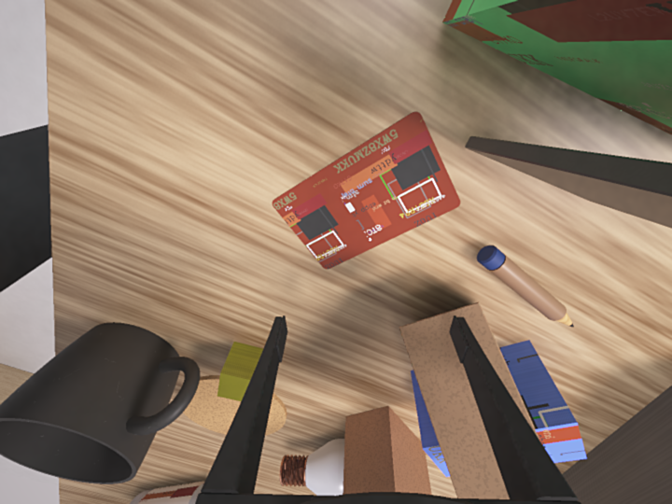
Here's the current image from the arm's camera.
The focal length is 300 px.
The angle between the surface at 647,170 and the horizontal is 90 degrees.
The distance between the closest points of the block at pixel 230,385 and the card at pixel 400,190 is 9.4 cm.
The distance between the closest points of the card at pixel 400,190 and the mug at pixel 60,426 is 11.5 cm.
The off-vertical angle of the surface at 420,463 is 0 degrees.
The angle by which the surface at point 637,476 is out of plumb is 0 degrees.
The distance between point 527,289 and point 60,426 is 26.9 cm.
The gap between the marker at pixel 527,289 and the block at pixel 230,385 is 16.3 cm.
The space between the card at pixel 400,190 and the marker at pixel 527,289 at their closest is 3.0 cm.
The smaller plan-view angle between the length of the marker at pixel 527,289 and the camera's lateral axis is 38 degrees.
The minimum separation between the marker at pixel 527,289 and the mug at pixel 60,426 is 19.3 cm.
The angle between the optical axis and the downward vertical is 35 degrees.
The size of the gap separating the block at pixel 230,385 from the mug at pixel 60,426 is 1.3 cm.
